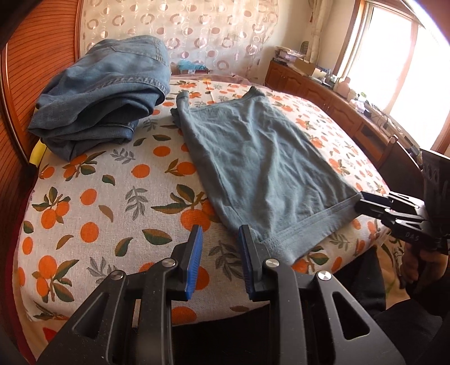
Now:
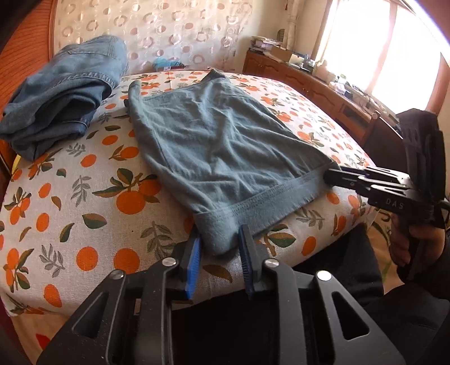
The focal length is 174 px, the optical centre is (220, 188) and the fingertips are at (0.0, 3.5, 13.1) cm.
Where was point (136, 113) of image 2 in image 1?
[191, 130]
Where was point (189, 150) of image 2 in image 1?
[244, 174]
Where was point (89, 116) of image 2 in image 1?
[136, 122]
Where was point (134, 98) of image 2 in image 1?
[184, 112]
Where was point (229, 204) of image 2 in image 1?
[277, 230]
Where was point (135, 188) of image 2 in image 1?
[198, 207]
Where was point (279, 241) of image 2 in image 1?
[317, 260]
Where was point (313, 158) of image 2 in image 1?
[343, 187]
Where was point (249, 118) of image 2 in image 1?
[291, 144]
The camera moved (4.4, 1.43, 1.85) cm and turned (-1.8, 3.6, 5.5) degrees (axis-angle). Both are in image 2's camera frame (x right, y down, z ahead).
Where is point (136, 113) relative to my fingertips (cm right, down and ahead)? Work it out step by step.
Match in image 1: (191, 130)
Lens distortion: too large to triangulate
Depth: about 18.1 cm
Right of the camera: about -10.3 cm
Down from the camera: about -9.2 cm
Offset = (right, down, depth) - fingertips = (-10.3, -9.2, 18.1) - (0.0, 3.5, 13.1) = (-10.3, -12.7, 5.0) cm
Between the fingers? no
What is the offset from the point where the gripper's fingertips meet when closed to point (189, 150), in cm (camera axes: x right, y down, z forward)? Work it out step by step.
Match in image 1: (244, 174)
Lens distortion: small
Without the rotation = (244, 174) rotated by (1.8, -3.6, -5.5) degrees = (231, 167)
Parallax in x = 231 - 189 = 42 px
Pixels from centre = 231 - 220 = 11 px
Depth = (focal length * move right - pixels from centre * move ahead) / parallax = (174 * 4.4 - 11 * 1.85) / 42 = (765.6 - 20.35) / 42 = 745.25 / 42 = 17.7 cm
Right of the camera: about -3.3 cm
Down from the camera: about -4.0 cm
Offset = (right, down, depth) - fingertips = (-3.3, -4.0, 17.7) - (0.0, 3.5, 13.1) = (-3.3, -7.5, 4.6) cm
Between the fingers? no
